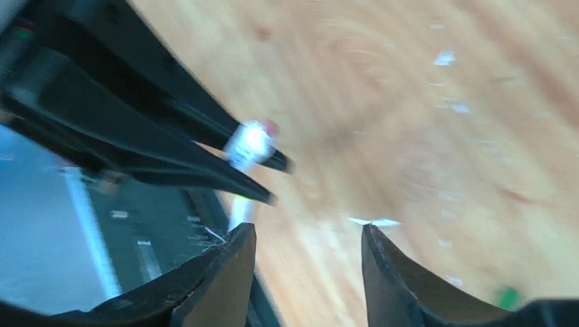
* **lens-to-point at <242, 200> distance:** 345 mm
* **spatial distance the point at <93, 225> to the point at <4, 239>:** 157 mm
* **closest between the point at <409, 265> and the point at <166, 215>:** The point at <409, 265>
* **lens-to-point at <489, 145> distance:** 266 mm
